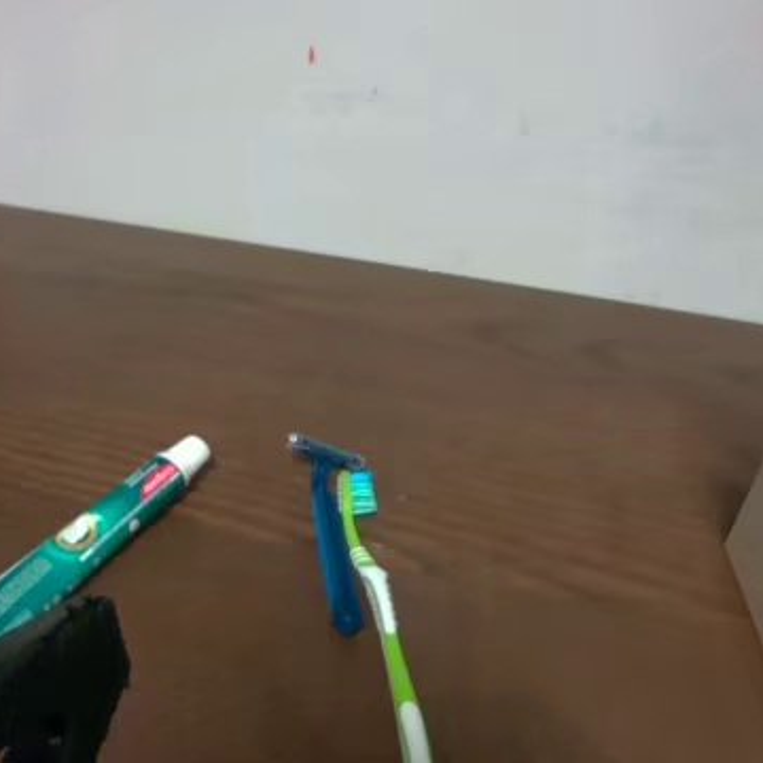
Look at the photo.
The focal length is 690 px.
[request] sideways offset the teal toothpaste tube seen at x=49, y=573 vs gripper
(in centimetres) Spell it out.
[reply] sixteen centimetres left
[request] Is the white cap seen at x=189, y=452 further left than the gripper is? Reply YES or NO.
[reply] YES
[request] State the distance between the gripper fingertips and the green toothbrush seen at x=355, y=480. (in centimetres) Spell it out.
[reply] twenty-seven centimetres
[request] Estimate how far from the lens the white cap seen at x=189, y=452 is. (in centimetres) Spell it out.
[reply] thirty-five centimetres
[request] How far forward is the teal toothpaste tube seen at x=49, y=573, measured from the fingertips along where the gripper points in centimetres? Spell it out.
[reply] fifteen centimetres
